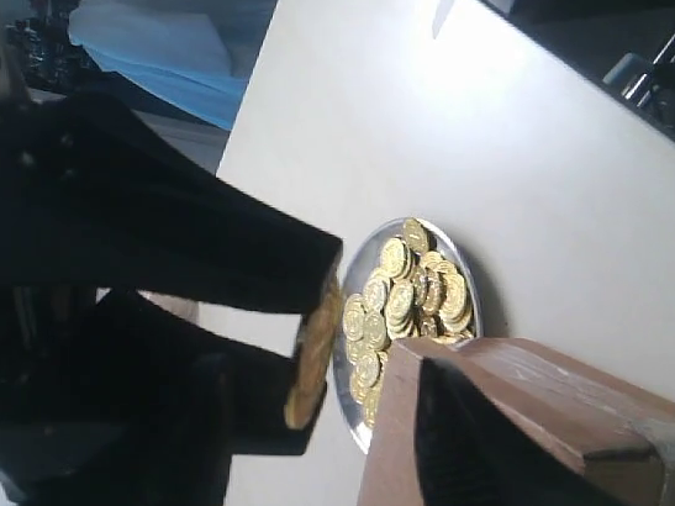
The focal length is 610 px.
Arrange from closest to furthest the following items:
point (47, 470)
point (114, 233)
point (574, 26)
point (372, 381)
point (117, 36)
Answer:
1. point (114, 233)
2. point (47, 470)
3. point (574, 26)
4. point (372, 381)
5. point (117, 36)

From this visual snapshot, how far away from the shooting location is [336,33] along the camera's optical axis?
27.20 inches

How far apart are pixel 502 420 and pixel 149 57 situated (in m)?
1.953

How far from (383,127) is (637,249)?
295mm

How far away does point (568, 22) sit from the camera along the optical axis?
1.359ft

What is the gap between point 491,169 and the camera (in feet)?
1.452

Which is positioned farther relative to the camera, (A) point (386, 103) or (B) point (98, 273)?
(A) point (386, 103)

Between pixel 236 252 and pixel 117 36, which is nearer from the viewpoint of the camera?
pixel 236 252

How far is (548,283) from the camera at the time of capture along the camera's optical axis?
0.386m

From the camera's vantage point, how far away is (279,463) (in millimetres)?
687

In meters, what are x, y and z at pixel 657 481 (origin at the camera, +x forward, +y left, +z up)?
(0.243, -0.124, -0.089)

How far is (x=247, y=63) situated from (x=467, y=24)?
1.635 meters

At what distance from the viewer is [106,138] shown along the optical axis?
12.3 centimetres

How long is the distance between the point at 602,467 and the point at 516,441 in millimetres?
171

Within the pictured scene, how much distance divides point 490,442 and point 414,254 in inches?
16.53

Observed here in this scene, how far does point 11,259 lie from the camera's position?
0.117m

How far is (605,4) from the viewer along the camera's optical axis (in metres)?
0.399

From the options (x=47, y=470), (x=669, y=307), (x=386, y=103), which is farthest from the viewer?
(x=386, y=103)

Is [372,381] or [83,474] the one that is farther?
[372,381]

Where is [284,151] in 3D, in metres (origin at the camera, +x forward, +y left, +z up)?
(0.782, 0.069, 0.132)

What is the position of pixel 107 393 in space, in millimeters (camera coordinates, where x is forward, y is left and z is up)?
(158, 59, -36)

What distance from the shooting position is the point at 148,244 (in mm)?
116

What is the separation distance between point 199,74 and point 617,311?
1.787 metres
